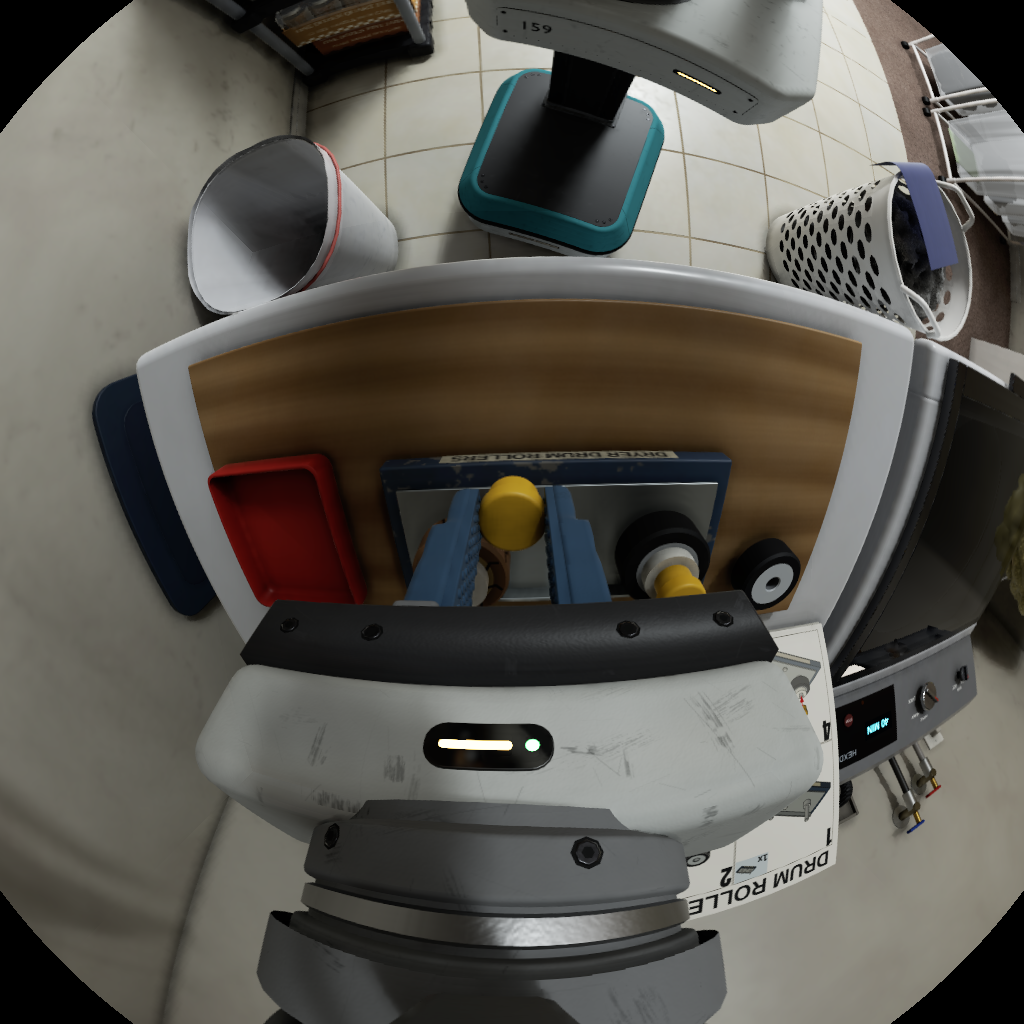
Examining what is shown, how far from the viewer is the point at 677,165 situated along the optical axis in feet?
2.51

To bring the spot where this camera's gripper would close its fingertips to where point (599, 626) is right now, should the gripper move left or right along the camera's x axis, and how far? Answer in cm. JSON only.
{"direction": "right", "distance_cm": 1.6}

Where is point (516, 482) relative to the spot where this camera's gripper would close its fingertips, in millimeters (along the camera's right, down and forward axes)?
(1, -10, -5)

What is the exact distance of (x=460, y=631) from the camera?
0.07m

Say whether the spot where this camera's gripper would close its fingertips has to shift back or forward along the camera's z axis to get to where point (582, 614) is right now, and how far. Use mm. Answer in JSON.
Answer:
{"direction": "back", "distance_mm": 90}

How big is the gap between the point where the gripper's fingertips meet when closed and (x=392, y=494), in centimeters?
11.0

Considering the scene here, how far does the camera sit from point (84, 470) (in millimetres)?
337

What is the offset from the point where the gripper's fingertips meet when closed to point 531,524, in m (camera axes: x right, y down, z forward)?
(0.007, 0.007, -0.013)

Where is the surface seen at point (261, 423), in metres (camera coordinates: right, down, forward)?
(-0.182, -0.064, 0.233)

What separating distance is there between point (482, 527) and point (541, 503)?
25 millimetres

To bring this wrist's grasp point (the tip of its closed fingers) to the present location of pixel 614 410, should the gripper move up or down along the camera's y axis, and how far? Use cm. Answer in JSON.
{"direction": "up", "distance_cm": 6.1}

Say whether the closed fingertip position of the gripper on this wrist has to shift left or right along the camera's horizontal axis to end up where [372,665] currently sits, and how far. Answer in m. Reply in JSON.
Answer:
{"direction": "left", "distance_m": 0.026}

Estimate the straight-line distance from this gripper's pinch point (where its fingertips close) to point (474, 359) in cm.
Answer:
10.4

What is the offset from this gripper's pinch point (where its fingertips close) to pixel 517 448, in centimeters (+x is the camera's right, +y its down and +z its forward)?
(0.3, -3.8, 7.6)

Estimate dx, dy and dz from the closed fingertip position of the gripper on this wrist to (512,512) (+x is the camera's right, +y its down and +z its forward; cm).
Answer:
(0.0, 0.2, -1.5)

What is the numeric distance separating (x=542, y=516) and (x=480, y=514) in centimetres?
2.4

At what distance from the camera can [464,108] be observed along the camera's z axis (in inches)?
27.51

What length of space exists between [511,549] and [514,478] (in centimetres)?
3.0

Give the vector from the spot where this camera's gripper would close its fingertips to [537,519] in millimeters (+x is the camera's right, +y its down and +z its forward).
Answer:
(10, 5, -14)

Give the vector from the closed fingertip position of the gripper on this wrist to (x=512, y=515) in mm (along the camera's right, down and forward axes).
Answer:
(0, 3, -14)
